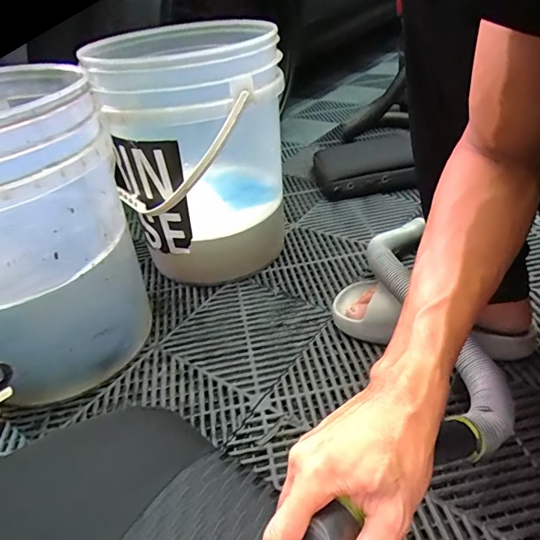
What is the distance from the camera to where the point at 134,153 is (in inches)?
25.27

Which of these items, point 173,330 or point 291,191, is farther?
point 291,191

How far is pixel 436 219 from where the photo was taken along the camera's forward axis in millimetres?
376

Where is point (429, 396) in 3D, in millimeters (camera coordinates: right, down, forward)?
(109, 86, 292)

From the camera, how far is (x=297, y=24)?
1.291 metres

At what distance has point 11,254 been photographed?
17.54 inches

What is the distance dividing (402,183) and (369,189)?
0.084m

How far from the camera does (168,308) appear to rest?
2.424ft

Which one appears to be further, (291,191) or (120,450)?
(291,191)

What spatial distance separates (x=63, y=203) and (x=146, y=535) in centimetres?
32.6

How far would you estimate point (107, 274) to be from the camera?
0.540 m

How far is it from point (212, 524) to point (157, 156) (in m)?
0.469

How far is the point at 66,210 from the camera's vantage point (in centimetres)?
46.4

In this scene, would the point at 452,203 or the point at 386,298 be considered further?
the point at 386,298

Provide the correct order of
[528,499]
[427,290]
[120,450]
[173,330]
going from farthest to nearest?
[173,330] > [528,499] > [120,450] > [427,290]

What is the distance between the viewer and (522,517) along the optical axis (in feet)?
1.400

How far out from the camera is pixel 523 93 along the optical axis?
12.04 inches

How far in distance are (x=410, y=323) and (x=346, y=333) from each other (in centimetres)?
31.1

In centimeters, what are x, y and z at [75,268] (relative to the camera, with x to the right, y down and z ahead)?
(-22.7, -0.1, 50.2)

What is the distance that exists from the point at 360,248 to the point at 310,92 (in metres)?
0.954

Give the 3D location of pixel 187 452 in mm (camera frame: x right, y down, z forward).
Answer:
(-78, 172, 403)

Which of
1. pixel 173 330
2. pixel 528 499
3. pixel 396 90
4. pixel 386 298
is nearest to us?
pixel 528 499

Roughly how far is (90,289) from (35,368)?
123 millimetres
